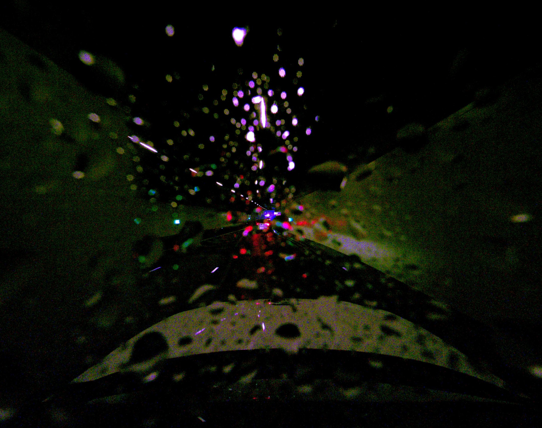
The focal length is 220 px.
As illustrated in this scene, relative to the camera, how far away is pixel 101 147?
8.93 feet

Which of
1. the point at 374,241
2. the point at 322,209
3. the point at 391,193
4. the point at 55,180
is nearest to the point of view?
the point at 55,180

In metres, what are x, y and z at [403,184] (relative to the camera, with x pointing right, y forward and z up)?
(2.88, 4.58, 0.62)

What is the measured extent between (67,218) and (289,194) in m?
19.0

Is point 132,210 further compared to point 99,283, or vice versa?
point 132,210

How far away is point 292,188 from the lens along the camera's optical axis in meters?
18.9

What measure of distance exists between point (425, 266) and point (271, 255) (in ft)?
18.9

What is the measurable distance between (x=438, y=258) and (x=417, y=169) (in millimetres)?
1665

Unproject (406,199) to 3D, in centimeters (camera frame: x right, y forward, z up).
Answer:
(289, 447, 30)

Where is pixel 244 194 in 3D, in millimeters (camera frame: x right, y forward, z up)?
(-3699, 31926, 2794)

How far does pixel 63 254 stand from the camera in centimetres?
220

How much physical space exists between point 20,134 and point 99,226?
1.08 m

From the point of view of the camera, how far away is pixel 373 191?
598 centimetres

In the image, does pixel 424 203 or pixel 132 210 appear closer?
pixel 132 210

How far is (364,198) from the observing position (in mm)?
6587

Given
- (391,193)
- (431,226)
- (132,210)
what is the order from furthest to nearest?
(391,193)
(431,226)
(132,210)

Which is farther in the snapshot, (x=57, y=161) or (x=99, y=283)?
(x=99, y=283)

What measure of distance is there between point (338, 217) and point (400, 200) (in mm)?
4474

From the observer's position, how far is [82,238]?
241 cm

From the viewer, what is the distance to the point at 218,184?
22.1 meters

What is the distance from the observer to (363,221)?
6.70 metres

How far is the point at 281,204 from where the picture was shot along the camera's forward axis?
28.8 meters

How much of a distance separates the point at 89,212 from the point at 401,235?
213 inches
